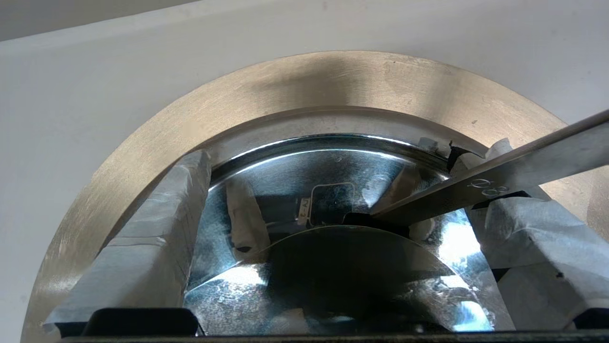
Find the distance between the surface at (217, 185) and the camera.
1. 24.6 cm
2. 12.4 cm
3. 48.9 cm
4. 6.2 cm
2
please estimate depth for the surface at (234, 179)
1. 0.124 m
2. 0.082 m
1
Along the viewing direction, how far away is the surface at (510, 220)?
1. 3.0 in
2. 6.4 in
1
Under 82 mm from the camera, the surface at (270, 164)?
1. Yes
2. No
2
